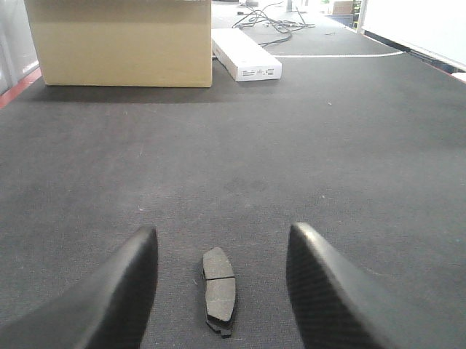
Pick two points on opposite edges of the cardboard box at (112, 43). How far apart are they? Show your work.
Physical span ≈ 44.5 cm
Endpoints: (35, 43), (210, 43)
Apparent span = 210 - 35 = 175 px
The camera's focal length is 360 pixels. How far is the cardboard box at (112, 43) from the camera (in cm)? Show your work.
Depth = focal length * physical span / apparent span = 360 * 44.5 / 175 = 91.5 cm
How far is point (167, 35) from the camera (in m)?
0.927
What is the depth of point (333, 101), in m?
0.931
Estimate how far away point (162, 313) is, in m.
0.375
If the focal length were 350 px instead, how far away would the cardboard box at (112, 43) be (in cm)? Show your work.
Depth = focal length * physical span / apparent span = 350 * 44.5 / 175 = 89.0 cm
